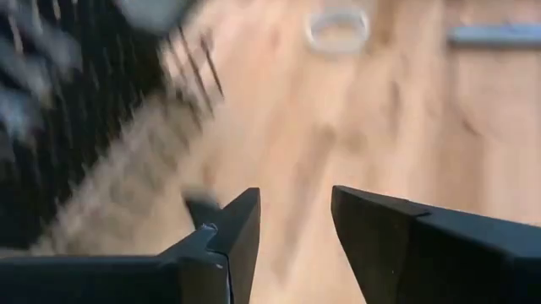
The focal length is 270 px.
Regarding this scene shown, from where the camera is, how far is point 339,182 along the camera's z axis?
321 millimetres

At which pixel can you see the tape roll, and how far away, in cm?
(339, 27), 45.4 cm

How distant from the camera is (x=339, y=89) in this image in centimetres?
38.9

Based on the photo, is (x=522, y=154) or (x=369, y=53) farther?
(x=369, y=53)

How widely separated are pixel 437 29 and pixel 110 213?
0.539 meters

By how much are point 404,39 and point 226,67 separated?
28.3 centimetres

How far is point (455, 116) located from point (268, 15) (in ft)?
1.184

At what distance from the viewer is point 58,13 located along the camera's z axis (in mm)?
286

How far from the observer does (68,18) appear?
29.5 centimetres

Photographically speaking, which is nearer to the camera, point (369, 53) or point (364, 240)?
point (364, 240)

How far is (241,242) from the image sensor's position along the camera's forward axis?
70 mm

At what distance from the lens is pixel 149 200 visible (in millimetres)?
357

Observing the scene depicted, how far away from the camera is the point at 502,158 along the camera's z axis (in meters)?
0.299

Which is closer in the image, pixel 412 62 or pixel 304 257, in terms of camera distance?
pixel 304 257

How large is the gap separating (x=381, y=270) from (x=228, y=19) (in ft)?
1.813

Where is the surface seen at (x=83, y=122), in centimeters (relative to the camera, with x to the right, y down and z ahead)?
(-23.6, -4.1, 33.8)

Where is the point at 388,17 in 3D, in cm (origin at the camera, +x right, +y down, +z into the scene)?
(19.0, -22.6, 44.6)

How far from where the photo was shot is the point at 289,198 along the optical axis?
32.4 centimetres
